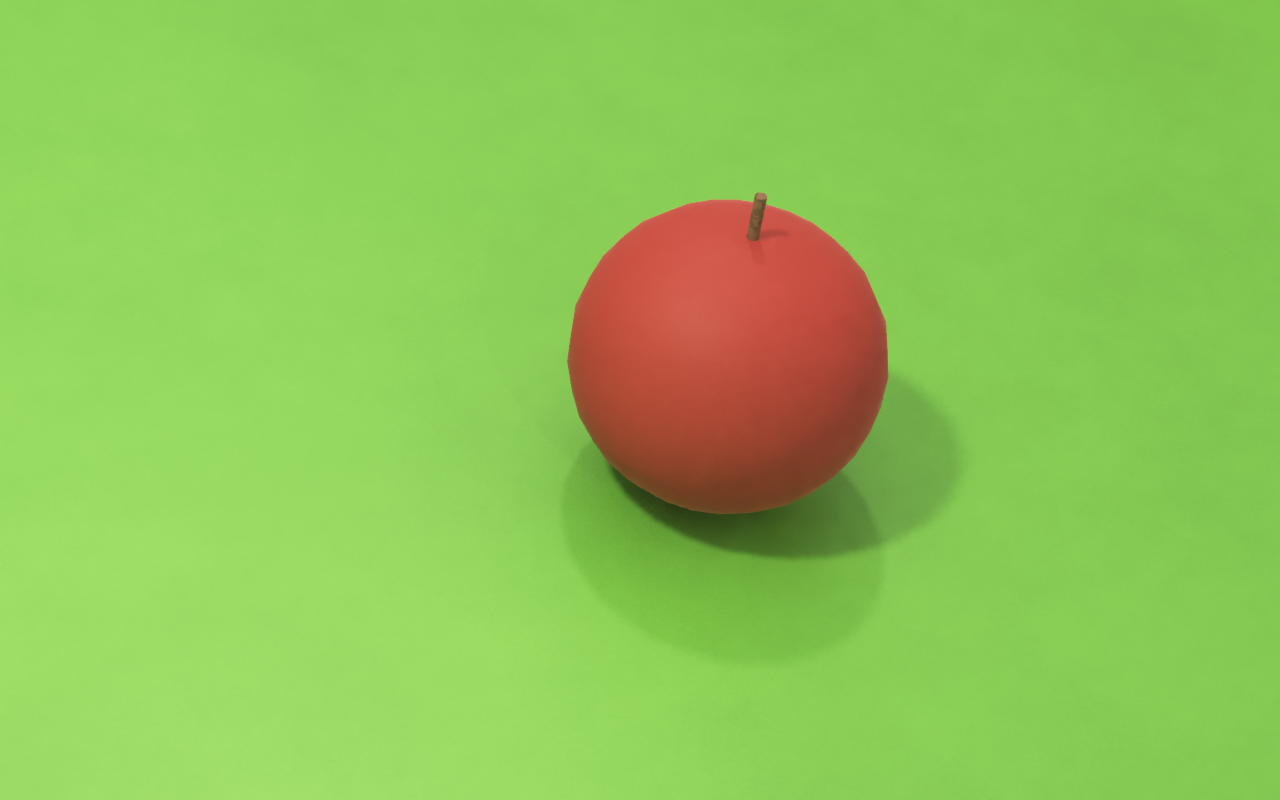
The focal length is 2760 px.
> What's the depth to the spot at pixel column 854, row 350, in metres?
0.550 metres.
> In this picture, how far from the camera is the spot at pixel column 814, row 246, in metres?
0.556 metres.
> Which is the far one, the spot at pixel column 710, row 189 or the spot at pixel column 466, row 451?
The spot at pixel column 710, row 189.
> How far is it from the spot at pixel column 710, row 189 over to the spot at pixel column 868, row 425, in metres?
0.128 metres.
> How far is it from the spot at pixel column 854, row 350 over to the spot at pixel column 827, row 473, in metres?
0.028 metres.
> Order the spot at pixel column 827, row 473 and the spot at pixel column 784, row 51 by distance to the camera: which is closest?
The spot at pixel column 827, row 473.
